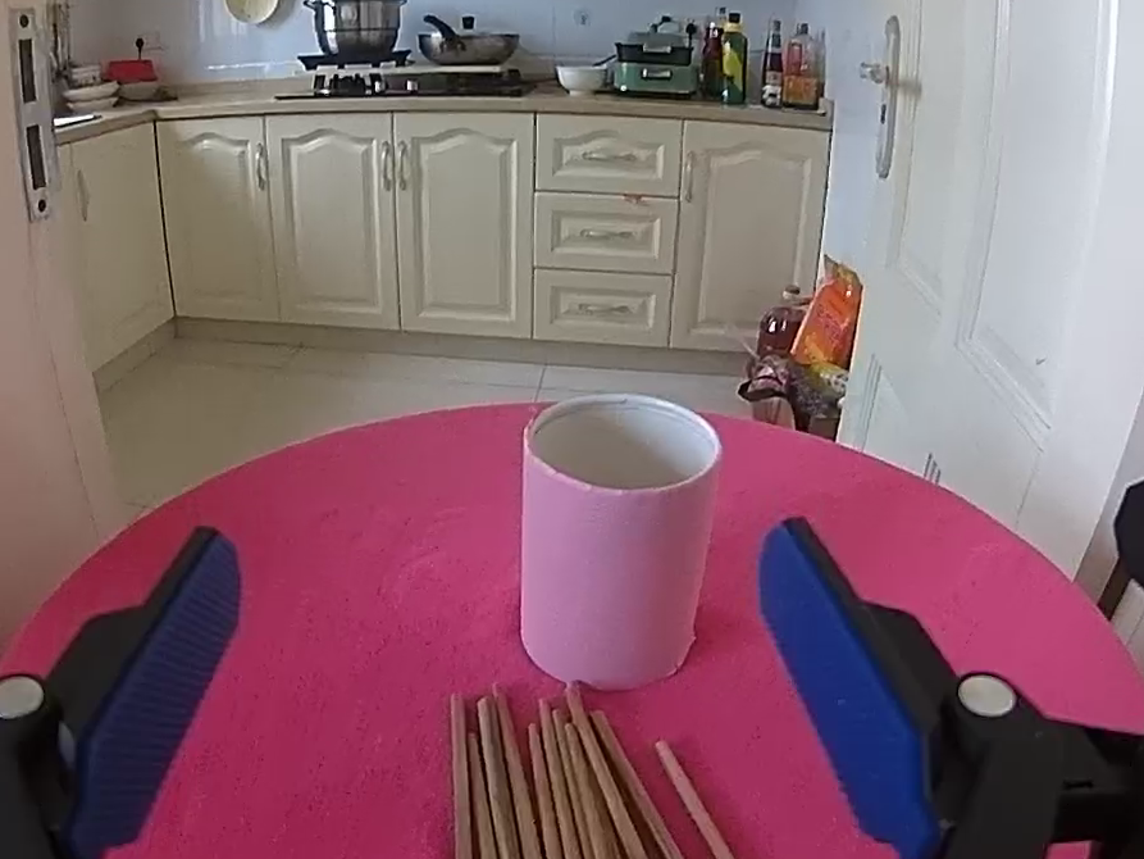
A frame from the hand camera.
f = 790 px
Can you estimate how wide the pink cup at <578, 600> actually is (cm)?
7.5
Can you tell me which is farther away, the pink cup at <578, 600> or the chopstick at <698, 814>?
pink cup
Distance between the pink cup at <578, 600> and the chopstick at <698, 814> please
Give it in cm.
10.0
